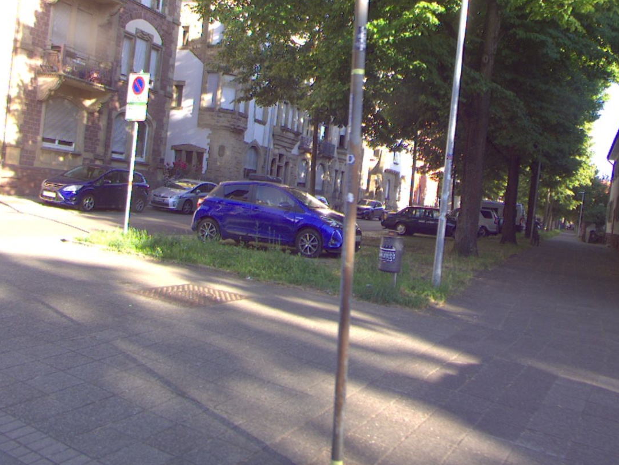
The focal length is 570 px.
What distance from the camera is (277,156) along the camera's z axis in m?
39.1

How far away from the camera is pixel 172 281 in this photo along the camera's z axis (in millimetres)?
7896

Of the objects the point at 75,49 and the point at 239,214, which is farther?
the point at 75,49

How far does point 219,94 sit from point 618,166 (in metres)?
25.5

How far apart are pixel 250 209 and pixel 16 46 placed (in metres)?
13.7

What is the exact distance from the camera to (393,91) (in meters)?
12.8

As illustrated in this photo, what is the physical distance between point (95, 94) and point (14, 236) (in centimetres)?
1380

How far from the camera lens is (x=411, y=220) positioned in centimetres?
2662

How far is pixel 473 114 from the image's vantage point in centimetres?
1361

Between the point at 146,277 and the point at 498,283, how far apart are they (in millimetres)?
6298

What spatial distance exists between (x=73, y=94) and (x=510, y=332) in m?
21.3

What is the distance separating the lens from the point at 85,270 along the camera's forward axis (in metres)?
8.32

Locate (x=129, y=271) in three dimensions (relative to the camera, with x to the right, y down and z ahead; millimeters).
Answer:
(-2619, 542, 8475)

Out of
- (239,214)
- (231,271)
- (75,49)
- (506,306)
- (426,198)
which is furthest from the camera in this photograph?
(426,198)

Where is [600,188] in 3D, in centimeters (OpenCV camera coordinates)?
(3538, -512, 6696)

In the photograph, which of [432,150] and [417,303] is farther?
[432,150]

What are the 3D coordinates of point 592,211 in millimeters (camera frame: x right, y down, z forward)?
(30109, -2148, 58648)

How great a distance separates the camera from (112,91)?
23277 millimetres

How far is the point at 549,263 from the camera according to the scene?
52.5ft

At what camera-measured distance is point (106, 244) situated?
10.8 meters

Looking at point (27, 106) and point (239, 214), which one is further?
point (27, 106)

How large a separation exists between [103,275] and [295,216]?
16.2 feet

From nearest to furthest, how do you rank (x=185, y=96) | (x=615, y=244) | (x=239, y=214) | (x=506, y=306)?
1. (x=506, y=306)
2. (x=239, y=214)
3. (x=615, y=244)
4. (x=185, y=96)
